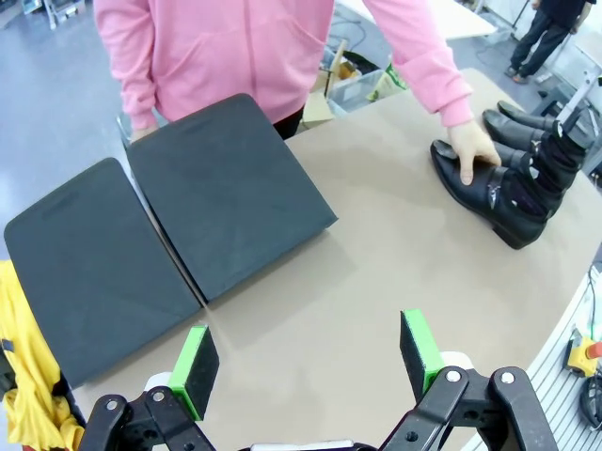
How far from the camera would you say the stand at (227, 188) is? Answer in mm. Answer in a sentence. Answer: In this image, the depth of the stand at (227, 188) is roughly 461 millimetres.
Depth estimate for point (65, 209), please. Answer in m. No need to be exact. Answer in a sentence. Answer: The depth of point (65, 209) is 0.39 metres.
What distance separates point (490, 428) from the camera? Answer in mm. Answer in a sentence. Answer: Point (490, 428) lies at roughly 83 millimetres from the camera.
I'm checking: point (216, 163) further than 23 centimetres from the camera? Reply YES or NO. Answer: YES.
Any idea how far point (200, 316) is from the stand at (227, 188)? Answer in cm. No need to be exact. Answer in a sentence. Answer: The straight-line distance between point (200, 316) and the stand at (227, 188) is 18 centimetres.
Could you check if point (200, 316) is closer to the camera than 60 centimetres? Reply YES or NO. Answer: YES.
